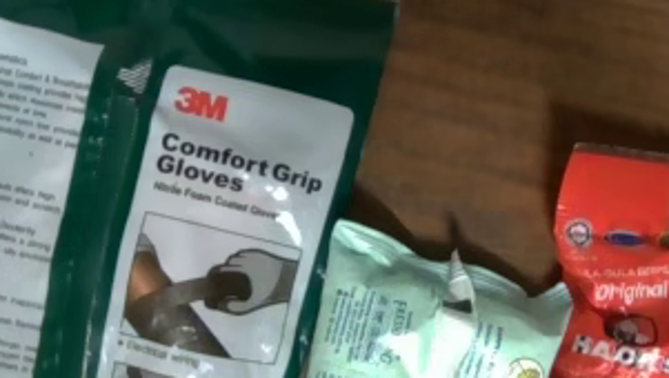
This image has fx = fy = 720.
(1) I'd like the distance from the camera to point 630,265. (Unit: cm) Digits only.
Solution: 22.0
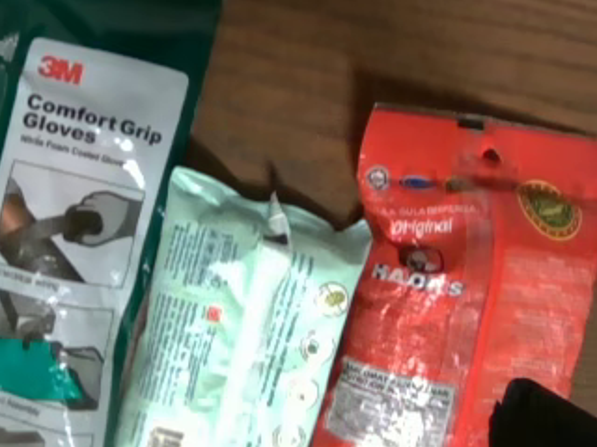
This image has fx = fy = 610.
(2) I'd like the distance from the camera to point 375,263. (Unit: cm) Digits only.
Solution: 23.5
